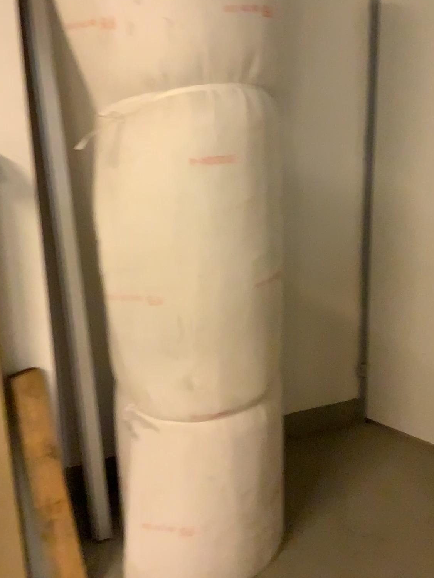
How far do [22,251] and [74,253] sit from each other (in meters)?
0.40

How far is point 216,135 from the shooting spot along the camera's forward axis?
157 cm

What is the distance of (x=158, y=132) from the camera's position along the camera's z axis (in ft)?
5.08

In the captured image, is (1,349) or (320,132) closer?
(1,349)

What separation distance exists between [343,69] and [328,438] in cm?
158

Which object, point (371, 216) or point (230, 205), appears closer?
point (230, 205)

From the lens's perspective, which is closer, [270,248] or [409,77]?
[270,248]

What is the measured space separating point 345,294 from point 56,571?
1585 mm

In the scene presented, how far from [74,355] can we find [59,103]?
2.87 feet

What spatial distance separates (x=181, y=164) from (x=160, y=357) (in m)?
0.55

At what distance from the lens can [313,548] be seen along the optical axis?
84.2 inches

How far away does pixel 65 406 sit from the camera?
2.16 m

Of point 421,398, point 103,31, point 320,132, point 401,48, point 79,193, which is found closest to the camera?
point 103,31

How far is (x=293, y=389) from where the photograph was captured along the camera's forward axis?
110 inches

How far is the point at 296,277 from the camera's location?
2610mm

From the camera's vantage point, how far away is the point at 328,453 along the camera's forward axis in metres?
2.68

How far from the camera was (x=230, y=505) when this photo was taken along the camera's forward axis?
1.94 meters

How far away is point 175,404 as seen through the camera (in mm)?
1795

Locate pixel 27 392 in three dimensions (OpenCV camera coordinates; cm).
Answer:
(-57, 31, 186)

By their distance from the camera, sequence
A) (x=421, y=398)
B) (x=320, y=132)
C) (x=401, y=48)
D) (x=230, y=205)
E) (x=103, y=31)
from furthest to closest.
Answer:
(x=421, y=398) > (x=320, y=132) > (x=401, y=48) > (x=230, y=205) > (x=103, y=31)

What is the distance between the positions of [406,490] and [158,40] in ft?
6.20

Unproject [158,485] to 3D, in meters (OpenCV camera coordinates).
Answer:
(-0.18, 0.59, 1.89)

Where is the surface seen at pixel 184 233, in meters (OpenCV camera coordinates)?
(-0.09, -0.15, 1.62)
